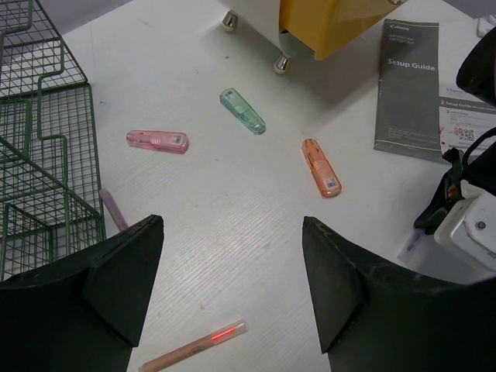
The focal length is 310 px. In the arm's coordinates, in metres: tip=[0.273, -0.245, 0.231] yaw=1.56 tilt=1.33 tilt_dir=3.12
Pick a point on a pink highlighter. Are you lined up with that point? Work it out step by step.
Pink highlighter: pixel (150, 139)
Where the gripper would land if it went straight down: (233, 286)
Gap right in the image ~ -0.116 m
Gap up in the image ~ 0.189 m
Image right, in the arm's axes = (cos(yaw), sin(yaw)) = (cos(1.56), sin(1.56)) = (0.011, 1.000)
Image up, in the arm's axes = (-sin(yaw), cos(yaw)) = (-1.000, 0.011)
Move = gap right * image right + gap up * image up = -0.116 * (0.011, 1.000) + 0.189 * (-1.000, 0.011) = (-0.190, -0.114) m
New position = tip + move = (0.273, -0.245) + (-0.190, -0.114) = (0.083, -0.359) m
Distance to move = sqrt((-0.190)**2 + (-0.114)**2) = 0.222 m
Lined up (within 0.02 m)? 0.222 >= 0.02, so no
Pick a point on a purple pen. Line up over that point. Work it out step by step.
Purple pen: pixel (107, 199)
Where the gripper would land if it went straight down: (233, 286)
Gap right in the image ~ -0.162 m
Gap up in the image ~ 0.103 m
Image right, in the arm's axes = (cos(yaw), sin(yaw)) = (cos(1.56), sin(1.56)) = (0.011, 1.000)
Image up, in the arm's axes = (-sin(yaw), cos(yaw)) = (-1.000, 0.011)
Move = gap right * image right + gap up * image up = -0.162 * (0.011, 1.000) + 0.103 * (-1.000, 0.011) = (-0.105, -0.161) m
New position = tip + move = (0.273, -0.245) + (-0.105, -0.161) = (0.168, -0.406) m
Distance to move = sqrt((-0.105)**2 + (-0.161)**2) = 0.192 m
Lined up already (within 0.02 m)? 0.192 >= 0.02, so no
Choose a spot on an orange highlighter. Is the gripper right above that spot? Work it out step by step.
Orange highlighter: pixel (326, 178)
Where the gripper would land if it went straight down: (233, 286)
Gap right in the image ~ 0.118 m
Gap up in the image ~ 0.130 m
Image right, in the arm's axes = (cos(yaw), sin(yaw)) = (cos(1.56), sin(1.56)) = (0.011, 1.000)
Image up, in the arm's axes = (-sin(yaw), cos(yaw)) = (-1.000, 0.011)
Move = gap right * image right + gap up * image up = 0.118 * (0.011, 1.000) + 0.130 * (-1.000, 0.011) = (-0.129, 0.119) m
New position = tip + move = (0.273, -0.245) + (-0.129, 0.119) = (0.144, -0.126) m
Distance to move = sqrt((-0.129)**2 + 0.119**2) = 0.176 m
Lined up (within 0.02 m)? 0.176 >= 0.02, so no
